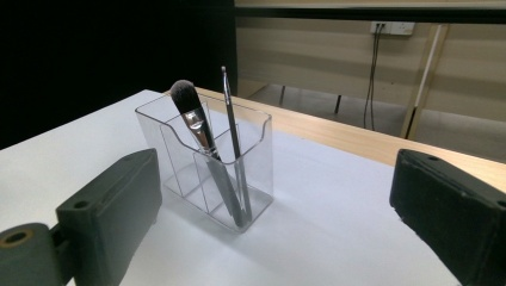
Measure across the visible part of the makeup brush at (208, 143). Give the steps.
True size ≈ 12.2 cm
Edges: (177, 81), (241, 210)
Size in pixels = √((241 − 177)² + (210 − 81)²) = 144 px
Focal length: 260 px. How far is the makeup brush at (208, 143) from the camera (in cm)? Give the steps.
Distance = focal length × true size / size in pixels = 260 × 12.2 / 144 = 22.0 cm
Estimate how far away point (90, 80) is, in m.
0.797
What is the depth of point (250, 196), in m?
0.234
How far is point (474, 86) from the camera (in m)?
1.101
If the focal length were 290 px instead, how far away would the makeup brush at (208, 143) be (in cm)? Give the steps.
Distance = focal length × true size / size in pixels = 290 × 12.2 / 144 = 24.6 cm
